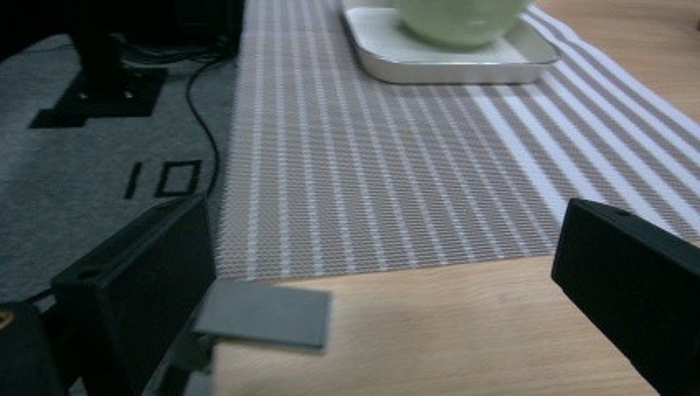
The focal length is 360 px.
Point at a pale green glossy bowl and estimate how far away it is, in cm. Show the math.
Location: (458, 23)
Endpoints: (405, 24), (514, 24)
Span in pixels = 514 - 405 = 109 px
True span ≈ 8.2 cm
Distance from the camera = focal length × true span / span in pixels = 360 × 8.2 / 109 = 27.1 cm
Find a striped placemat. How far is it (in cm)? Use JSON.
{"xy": [390, 177], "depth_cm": 18.1}
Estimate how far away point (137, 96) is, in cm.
123.5
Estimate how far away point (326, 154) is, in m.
0.19
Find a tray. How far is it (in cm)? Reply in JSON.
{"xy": [397, 50], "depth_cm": 27.8}
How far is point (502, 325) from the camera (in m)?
0.13
